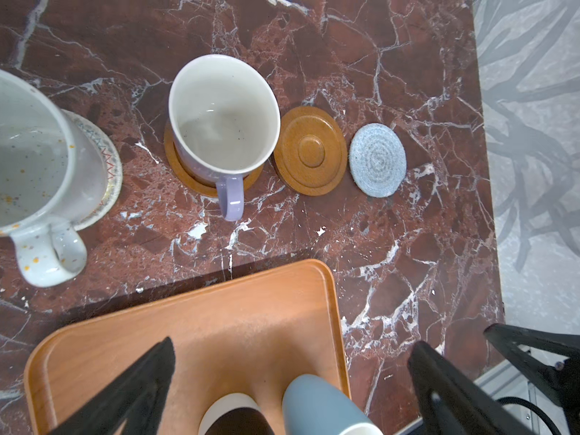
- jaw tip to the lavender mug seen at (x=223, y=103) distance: 9.4 inches
